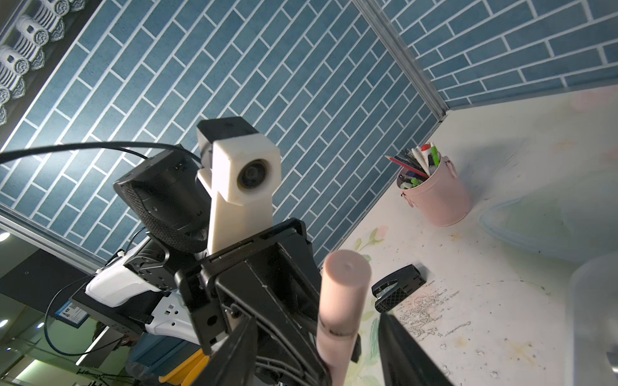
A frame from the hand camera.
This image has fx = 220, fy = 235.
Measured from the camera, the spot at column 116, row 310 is 35.1cm away.
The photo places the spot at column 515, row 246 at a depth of 32.3cm.
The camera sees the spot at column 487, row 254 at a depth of 34.6cm.
